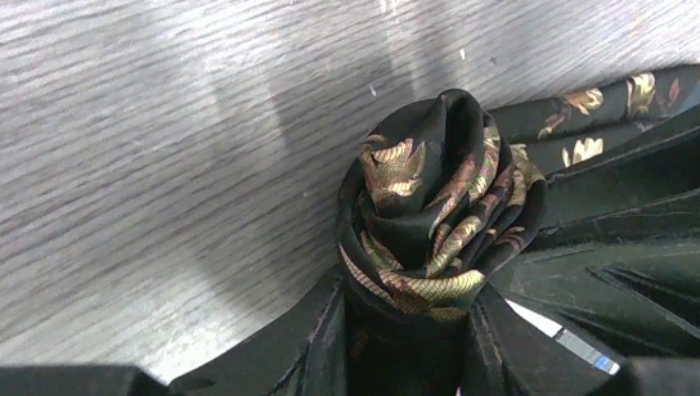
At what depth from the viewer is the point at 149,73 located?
0.115 meters

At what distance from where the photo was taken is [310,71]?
5.39 inches

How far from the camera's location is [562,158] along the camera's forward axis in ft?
0.646

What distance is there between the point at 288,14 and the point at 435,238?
60 mm

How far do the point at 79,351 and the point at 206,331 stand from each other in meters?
0.029

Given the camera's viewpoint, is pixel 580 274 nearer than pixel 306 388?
No

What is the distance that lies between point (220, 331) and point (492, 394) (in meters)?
0.100

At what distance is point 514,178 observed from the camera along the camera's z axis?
0.130 m

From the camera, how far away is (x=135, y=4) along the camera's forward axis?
0.109 m

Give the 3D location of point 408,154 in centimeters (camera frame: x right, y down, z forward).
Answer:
(1.2, -0.9, 11.5)

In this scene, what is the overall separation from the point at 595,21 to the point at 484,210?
4.97 inches

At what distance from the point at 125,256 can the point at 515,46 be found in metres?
0.132

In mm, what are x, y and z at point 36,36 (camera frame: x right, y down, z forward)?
(-53, -28, 102)

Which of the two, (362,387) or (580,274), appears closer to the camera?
(362,387)

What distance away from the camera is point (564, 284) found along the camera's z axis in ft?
0.486

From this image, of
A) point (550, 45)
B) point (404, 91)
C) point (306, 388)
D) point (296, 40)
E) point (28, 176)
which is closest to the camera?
point (306, 388)

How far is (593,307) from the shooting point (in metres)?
0.148

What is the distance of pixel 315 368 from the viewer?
82mm

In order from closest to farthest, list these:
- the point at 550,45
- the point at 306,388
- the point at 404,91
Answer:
the point at 306,388 → the point at 404,91 → the point at 550,45

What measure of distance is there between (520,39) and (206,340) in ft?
0.437

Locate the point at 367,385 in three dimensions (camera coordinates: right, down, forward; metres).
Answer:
(0.004, 0.040, 0.120)

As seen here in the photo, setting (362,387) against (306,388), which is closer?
(306,388)

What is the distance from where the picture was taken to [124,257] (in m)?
0.126
